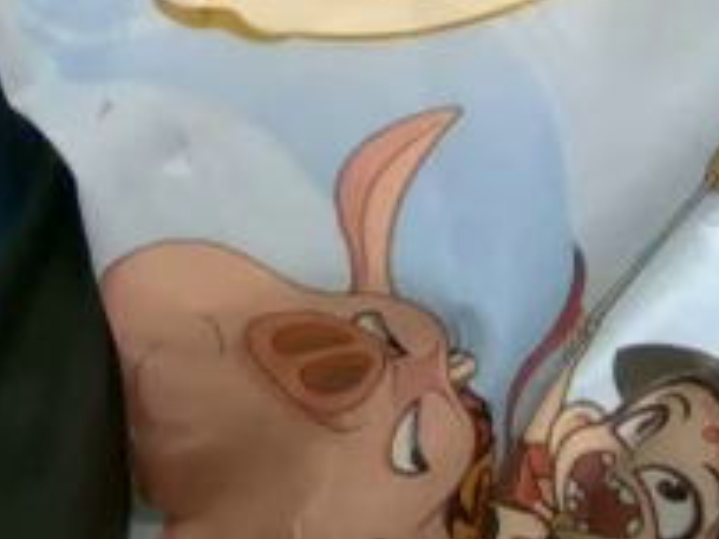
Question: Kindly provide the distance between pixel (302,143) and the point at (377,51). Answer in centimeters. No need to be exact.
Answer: About 1 cm, straight-line.

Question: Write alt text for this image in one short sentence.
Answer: Cartoon pig and a wide-eyed character printed on a shiny white and pale blue surface.

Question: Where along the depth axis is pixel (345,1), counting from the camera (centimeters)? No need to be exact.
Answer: It's roughly 9 cm from the lens.

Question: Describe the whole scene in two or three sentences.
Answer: A shiny white and pale blue surface fills most of the view, printed with a pink pig-like face that has a big snout and a pointed ear. At the lower right is part of another cartoon character with wide eyes, an open mouth and a dark hat. A dark shape covers part of the left edge, and the picture is a little blurry.

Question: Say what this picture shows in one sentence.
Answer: It is a close-up of a glossy, pale surface printed with a cartoon pig-like character and another cartoon figure with its mouth wide open.

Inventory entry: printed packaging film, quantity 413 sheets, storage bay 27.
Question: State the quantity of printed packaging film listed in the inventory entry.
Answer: The listed quantity is 413 sheets.

